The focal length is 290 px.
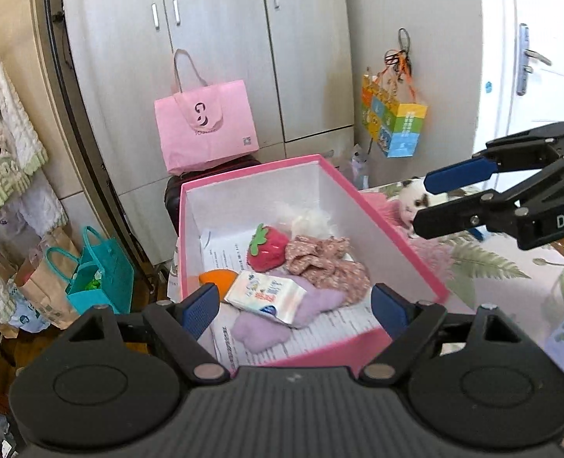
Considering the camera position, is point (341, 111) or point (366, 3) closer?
point (366, 3)

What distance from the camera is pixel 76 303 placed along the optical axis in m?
0.799

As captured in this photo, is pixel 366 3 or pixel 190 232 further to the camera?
pixel 366 3

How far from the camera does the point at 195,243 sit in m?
0.384

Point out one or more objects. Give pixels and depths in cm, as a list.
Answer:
- red plush strawberry [267, 247]: 37.2 cm
- colourful bag [394, 123]: 78.8 cm
- flowered bedspread [522, 263]: 32.5 cm
- pink paper bag [207, 134]: 87.8 cm
- pink box [361, 203]: 31.7 cm
- floral cloth [327, 265]: 32.1 cm

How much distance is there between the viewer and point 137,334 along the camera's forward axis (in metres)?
0.084

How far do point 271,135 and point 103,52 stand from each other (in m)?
0.725

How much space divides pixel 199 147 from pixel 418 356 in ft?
3.011

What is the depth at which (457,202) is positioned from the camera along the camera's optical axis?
12.8cm

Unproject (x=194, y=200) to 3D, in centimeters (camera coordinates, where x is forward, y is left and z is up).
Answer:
(39.8, 12.5, 3.9)

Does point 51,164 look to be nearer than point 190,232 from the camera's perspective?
No

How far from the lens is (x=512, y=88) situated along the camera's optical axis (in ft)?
1.765

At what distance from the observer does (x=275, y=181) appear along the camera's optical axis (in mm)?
413

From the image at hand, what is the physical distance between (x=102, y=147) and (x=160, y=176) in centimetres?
25.6

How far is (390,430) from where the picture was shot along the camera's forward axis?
0.134 ft

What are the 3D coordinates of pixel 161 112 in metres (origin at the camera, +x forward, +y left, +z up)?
(0.832, 0.394, 0.375)

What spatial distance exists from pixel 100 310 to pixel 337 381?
8.0 cm

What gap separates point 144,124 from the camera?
89.0 cm
